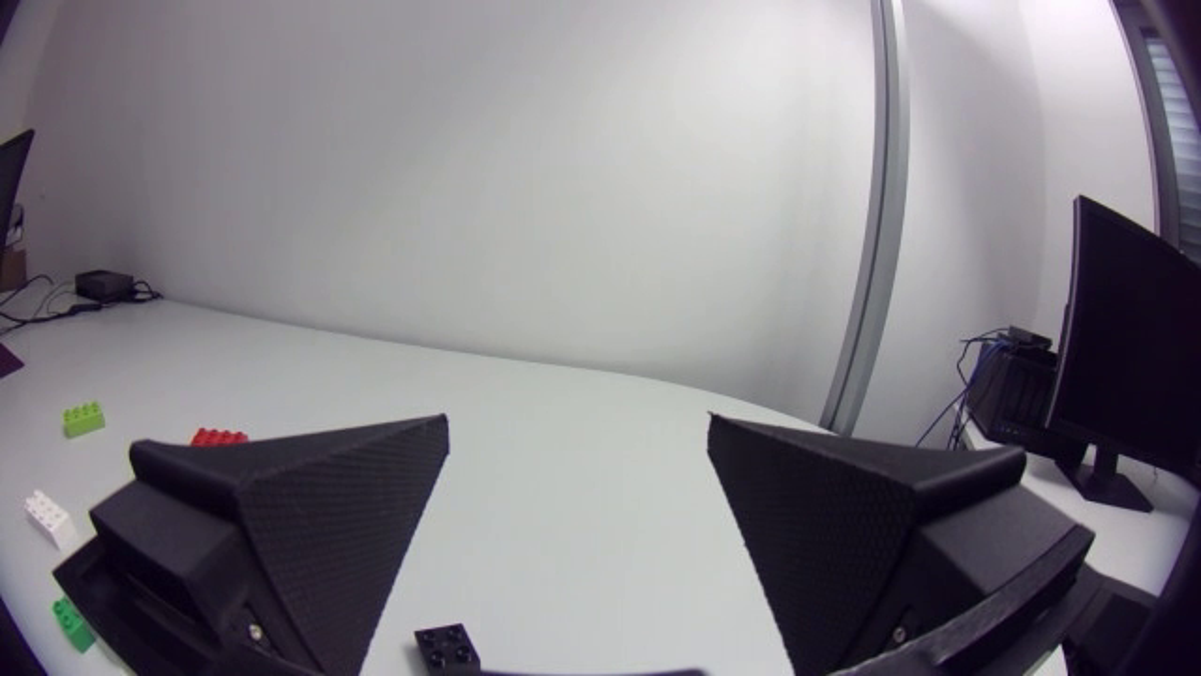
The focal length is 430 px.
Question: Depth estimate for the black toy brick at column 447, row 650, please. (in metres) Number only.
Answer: 0.177

